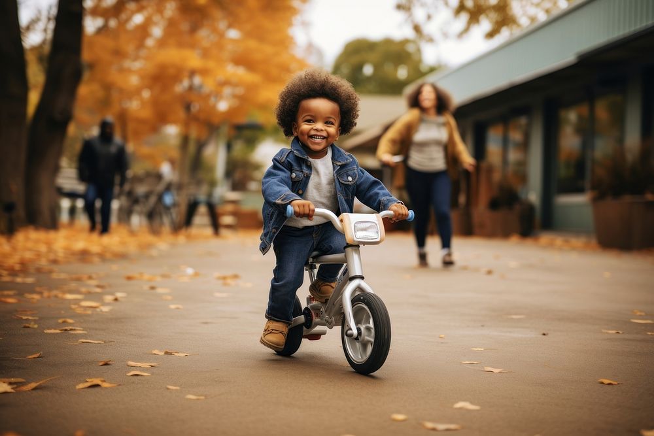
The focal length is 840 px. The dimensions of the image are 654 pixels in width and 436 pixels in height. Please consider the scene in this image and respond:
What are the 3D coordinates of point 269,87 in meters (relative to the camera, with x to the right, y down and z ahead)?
(-1.54, -3.52, 22.48)

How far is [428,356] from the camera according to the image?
466 cm

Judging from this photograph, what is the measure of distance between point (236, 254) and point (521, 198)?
33.0 feet

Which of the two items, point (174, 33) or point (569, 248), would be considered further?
point (174, 33)

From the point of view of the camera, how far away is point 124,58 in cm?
2150

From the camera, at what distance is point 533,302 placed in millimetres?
7180

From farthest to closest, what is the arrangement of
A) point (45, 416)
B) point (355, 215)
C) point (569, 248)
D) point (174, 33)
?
point (174, 33) > point (569, 248) > point (355, 215) > point (45, 416)

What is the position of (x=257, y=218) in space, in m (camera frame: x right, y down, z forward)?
(-2.15, 0.00, 25.75)

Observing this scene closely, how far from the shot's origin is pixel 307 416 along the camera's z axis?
3291 millimetres

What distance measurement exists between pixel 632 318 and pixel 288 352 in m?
2.96

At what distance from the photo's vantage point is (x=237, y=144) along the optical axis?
54906 millimetres

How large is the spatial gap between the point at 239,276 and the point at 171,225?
941 centimetres

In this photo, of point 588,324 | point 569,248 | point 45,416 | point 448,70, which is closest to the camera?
point 45,416

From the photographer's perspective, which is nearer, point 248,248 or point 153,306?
point 153,306

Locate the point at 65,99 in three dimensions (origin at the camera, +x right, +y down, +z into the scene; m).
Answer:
(-5.19, -2.35, 16.61)

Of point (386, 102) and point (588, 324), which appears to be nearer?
point (588, 324)

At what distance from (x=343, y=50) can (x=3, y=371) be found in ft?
191

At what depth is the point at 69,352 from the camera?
4551mm

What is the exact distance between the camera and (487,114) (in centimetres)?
2467

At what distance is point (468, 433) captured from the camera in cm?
308

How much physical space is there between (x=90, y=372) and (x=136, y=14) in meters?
18.1

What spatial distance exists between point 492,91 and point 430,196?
32.7 ft

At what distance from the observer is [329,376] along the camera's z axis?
4078 mm
